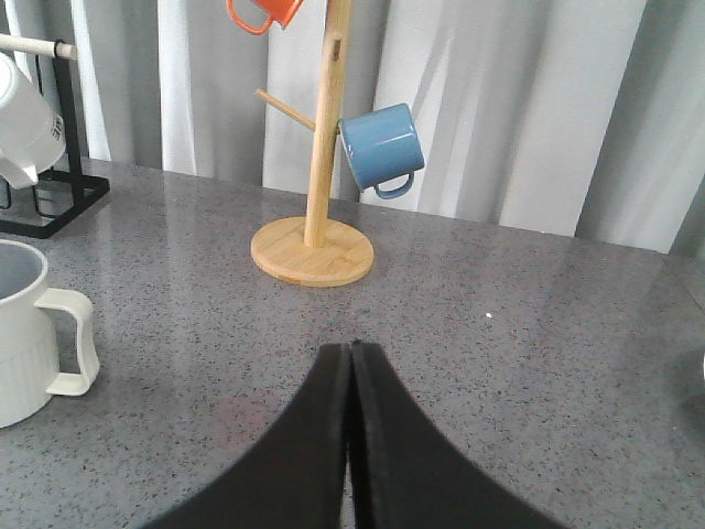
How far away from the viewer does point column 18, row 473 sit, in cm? Looks like 32.0 cm.
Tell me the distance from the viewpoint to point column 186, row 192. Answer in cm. Depth: 66.8 cm.
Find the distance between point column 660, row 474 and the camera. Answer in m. About 0.378 m from the camera.
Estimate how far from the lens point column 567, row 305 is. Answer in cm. 55.1 cm.
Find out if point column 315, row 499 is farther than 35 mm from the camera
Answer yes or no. Yes.
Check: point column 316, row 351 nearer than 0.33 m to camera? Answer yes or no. No.
